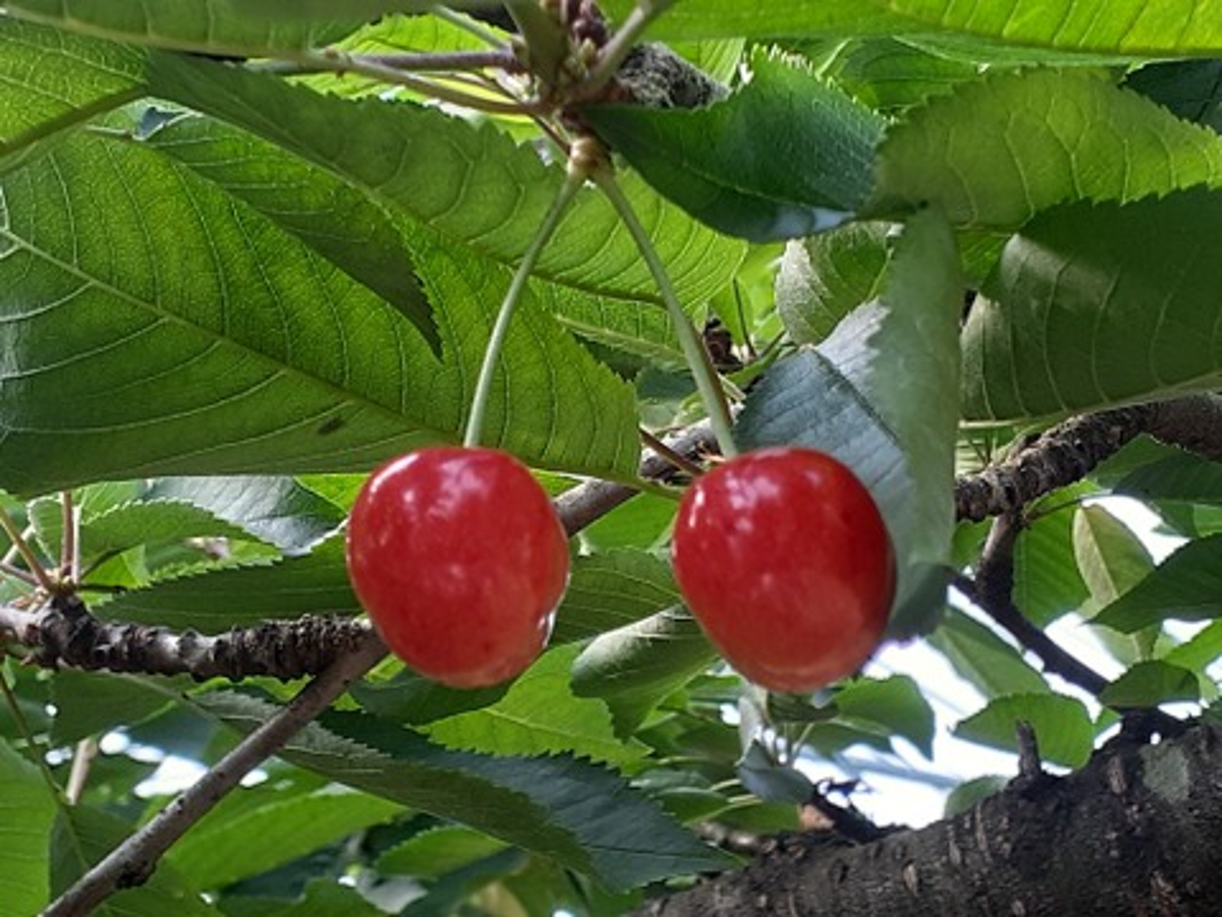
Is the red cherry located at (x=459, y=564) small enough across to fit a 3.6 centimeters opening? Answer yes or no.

yes

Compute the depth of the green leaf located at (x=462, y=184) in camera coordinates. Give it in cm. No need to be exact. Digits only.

32

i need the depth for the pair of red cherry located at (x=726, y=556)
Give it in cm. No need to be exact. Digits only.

25

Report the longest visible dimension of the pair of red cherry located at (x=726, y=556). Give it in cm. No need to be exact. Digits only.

5

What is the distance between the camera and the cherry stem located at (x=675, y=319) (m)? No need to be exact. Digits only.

0.29

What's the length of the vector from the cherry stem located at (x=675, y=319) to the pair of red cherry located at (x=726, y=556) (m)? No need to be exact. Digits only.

0.04

